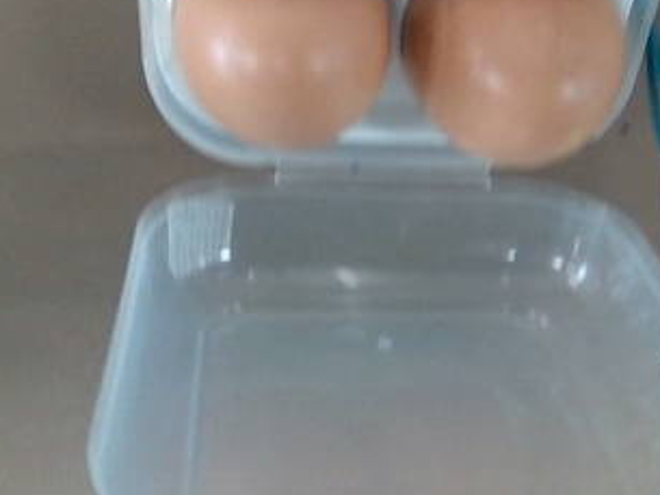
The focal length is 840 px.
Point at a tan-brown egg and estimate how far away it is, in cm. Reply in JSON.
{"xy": [511, 24], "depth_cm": 16.1}
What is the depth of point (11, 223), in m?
0.236
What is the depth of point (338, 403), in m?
0.233
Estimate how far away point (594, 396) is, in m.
0.218
